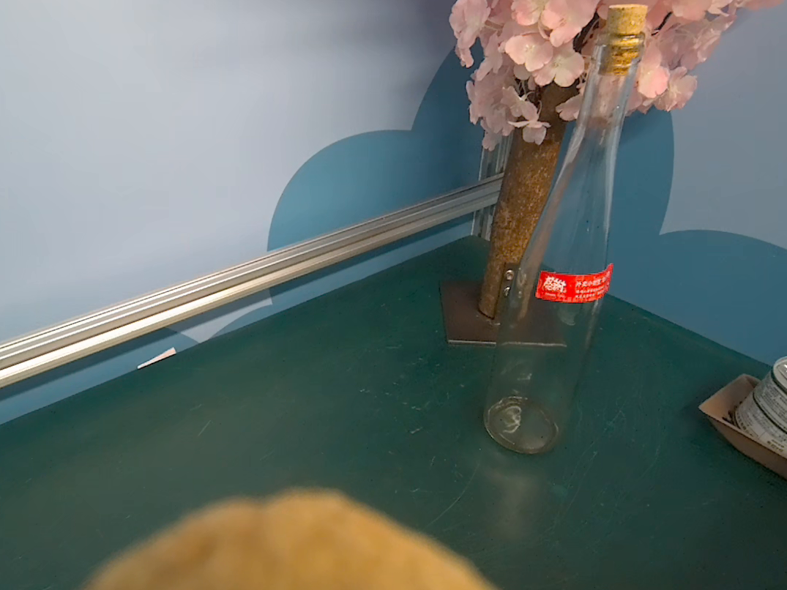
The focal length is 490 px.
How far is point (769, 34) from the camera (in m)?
0.52
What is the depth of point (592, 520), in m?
0.41
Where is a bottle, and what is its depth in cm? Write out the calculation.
Location: (560, 287)
Edges: (509, 448), (645, 6)
Apparent size = √((645 - 509)² + (448 - 6)²) = 462 px
Actual size ≈ 33.7 cm
Distance from the camera = focal length × actual size / apparent size = 490 × 33.7 / 462 = 35.7 cm
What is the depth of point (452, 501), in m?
0.42
